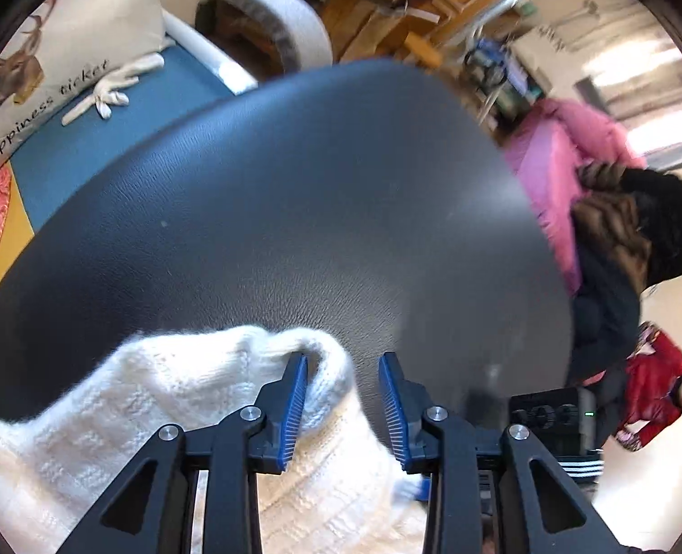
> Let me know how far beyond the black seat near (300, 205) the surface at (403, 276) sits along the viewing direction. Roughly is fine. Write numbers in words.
One inch.
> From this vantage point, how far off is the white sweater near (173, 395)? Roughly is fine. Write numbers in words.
Four inches.
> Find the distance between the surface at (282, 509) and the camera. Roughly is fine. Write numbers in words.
Four inches.
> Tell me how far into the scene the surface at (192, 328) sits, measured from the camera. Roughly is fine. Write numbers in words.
Five inches.
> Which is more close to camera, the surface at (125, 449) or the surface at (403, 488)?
The surface at (125, 449).
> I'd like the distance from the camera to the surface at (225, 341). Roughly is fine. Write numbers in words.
Five inches.
